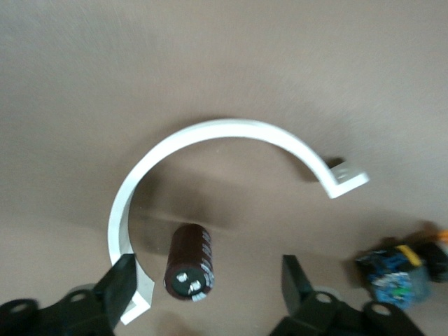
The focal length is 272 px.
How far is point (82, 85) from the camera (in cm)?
16.3
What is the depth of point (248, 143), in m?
0.18
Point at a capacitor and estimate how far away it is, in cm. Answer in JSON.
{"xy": [189, 263], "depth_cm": 15.4}
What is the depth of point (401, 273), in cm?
19.5
